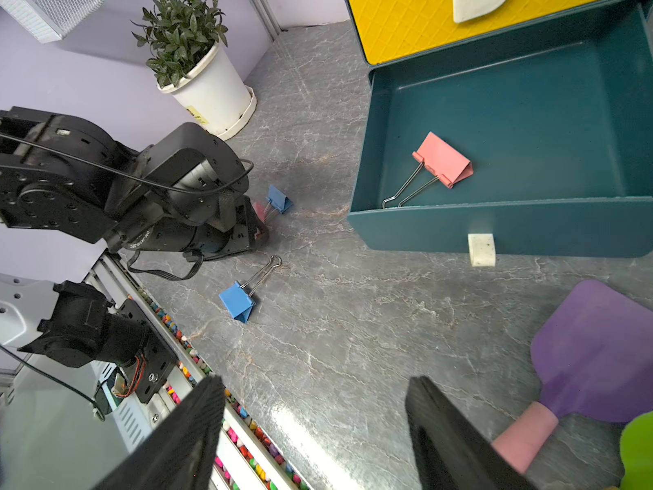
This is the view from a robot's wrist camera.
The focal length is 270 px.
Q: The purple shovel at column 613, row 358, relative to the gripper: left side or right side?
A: right
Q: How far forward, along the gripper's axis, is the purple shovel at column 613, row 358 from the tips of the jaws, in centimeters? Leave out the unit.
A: 8.4
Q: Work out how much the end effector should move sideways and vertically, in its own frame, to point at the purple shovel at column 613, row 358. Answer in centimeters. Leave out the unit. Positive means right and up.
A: [22.2, -7.7]
